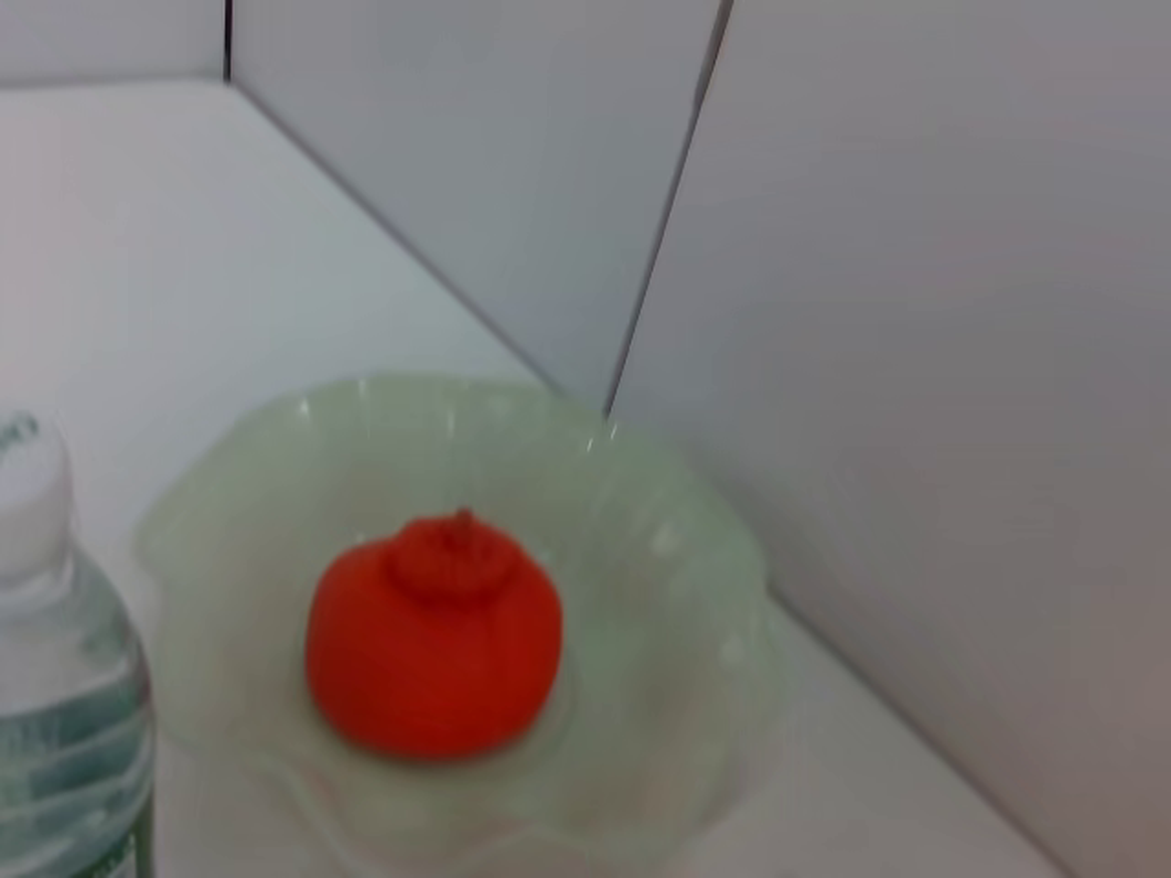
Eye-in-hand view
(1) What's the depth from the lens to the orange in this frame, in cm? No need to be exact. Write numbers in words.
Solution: thirty-five centimetres
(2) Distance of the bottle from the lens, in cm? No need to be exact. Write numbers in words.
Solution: twenty-two centimetres
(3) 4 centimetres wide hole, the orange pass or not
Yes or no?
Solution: no
